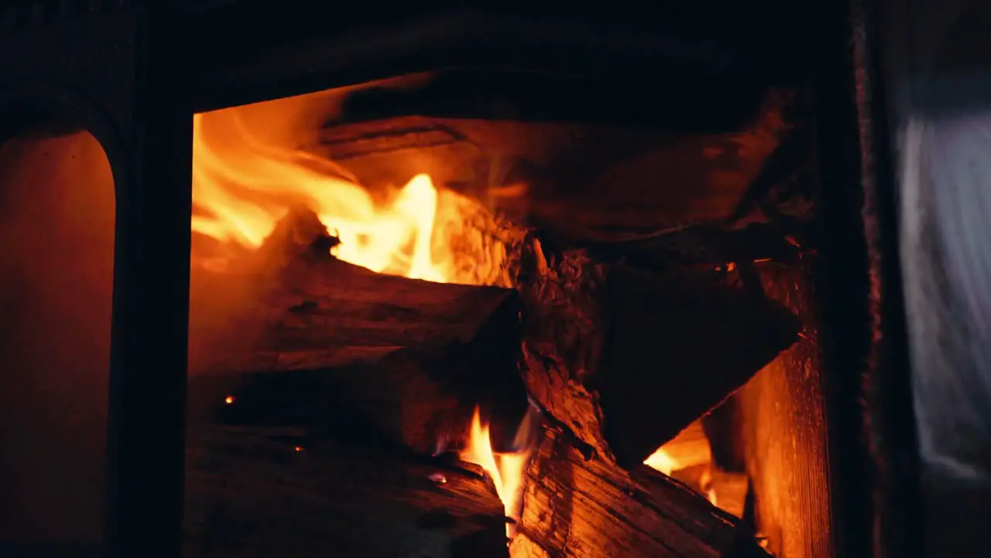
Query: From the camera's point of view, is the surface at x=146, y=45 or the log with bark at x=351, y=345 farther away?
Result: The log with bark at x=351, y=345.
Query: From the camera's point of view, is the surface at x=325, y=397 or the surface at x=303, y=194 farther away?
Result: The surface at x=303, y=194.
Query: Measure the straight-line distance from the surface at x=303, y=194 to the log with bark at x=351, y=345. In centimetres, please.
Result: About 10.8 centimetres.
